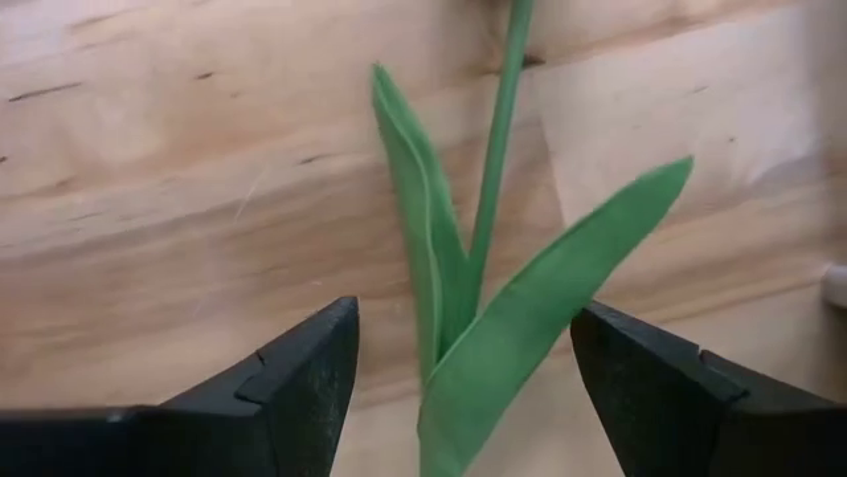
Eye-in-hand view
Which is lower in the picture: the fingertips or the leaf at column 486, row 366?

the leaf at column 486, row 366

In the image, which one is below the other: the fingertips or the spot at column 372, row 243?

the fingertips

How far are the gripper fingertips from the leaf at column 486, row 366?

approx 2 centimetres

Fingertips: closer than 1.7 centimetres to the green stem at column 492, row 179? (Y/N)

N

